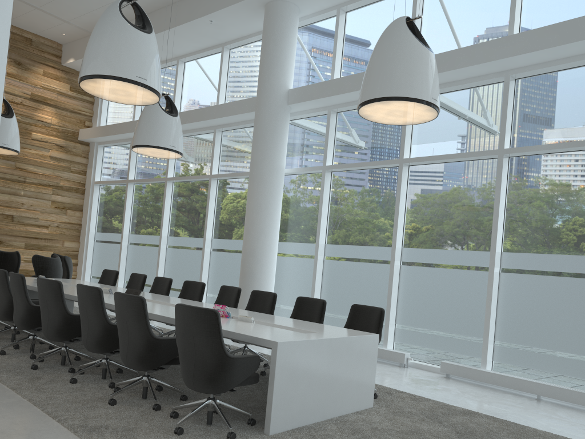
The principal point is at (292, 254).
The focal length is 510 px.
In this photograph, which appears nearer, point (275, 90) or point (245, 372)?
point (245, 372)

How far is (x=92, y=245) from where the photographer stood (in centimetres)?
1412

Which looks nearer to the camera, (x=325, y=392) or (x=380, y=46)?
(x=325, y=392)

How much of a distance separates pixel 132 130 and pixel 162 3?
3.11 metres

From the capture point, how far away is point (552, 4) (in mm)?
6760

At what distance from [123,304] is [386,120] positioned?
3.49 m

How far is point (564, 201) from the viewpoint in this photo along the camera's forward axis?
21.2ft

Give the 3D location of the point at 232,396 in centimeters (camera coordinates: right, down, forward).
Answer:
(-58, 139, 496)

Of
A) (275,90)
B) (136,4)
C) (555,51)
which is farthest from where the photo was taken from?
(275,90)

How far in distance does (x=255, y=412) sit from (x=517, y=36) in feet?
18.6

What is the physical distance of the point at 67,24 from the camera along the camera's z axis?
12.3m

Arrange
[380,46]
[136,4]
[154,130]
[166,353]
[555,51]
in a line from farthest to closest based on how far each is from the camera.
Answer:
1. [154,130]
2. [555,51]
3. [136,4]
4. [380,46]
5. [166,353]

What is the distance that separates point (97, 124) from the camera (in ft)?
46.3

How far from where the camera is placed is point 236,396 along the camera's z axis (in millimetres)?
4967

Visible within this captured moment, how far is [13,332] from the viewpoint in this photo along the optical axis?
6.61 meters

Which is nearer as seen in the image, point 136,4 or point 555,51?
point 136,4

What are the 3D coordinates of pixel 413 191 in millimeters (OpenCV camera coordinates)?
(1923, -995, 8025)

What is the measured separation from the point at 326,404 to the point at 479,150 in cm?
468

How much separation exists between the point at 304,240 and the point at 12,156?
8302 mm

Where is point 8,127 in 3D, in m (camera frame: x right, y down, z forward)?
(-5.48, -2.45, 9.79)

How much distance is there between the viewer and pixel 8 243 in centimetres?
1285

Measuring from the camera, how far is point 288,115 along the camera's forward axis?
940 centimetres

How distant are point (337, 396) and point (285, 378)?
30.8 inches
